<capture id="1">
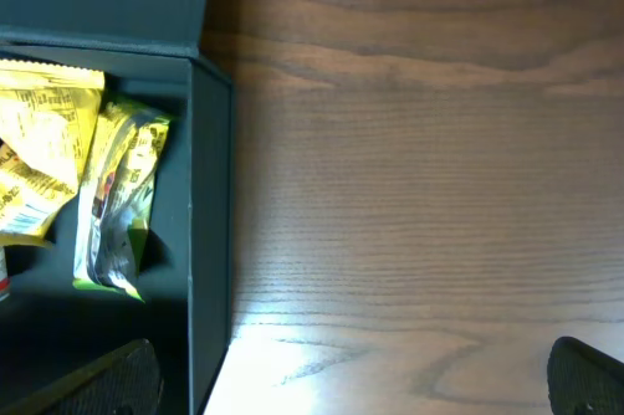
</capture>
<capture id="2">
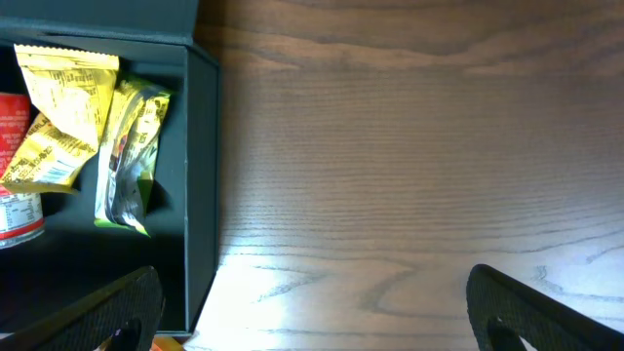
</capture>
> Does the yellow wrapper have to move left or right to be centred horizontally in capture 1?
right
